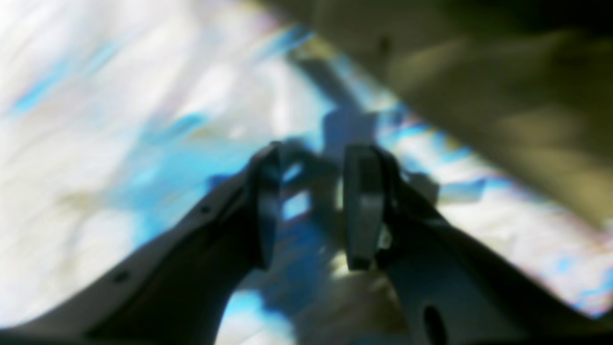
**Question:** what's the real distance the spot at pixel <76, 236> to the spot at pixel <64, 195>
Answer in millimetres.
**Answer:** 20 millimetres

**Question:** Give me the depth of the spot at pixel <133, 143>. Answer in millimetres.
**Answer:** 122 millimetres

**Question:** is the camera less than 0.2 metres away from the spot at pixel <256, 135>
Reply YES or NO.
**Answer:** YES

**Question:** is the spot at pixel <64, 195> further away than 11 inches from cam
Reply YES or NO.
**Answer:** NO

